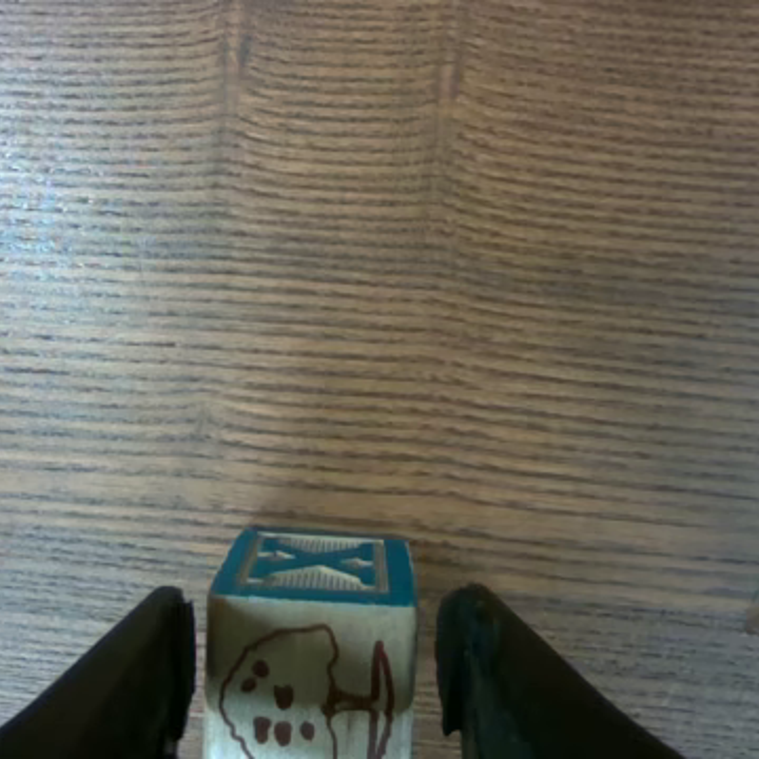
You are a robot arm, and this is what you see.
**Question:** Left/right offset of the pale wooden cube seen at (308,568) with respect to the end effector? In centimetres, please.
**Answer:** 0.2 centimetres to the left.

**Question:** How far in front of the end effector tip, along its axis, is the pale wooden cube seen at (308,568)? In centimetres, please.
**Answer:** 1.0 centimetres.

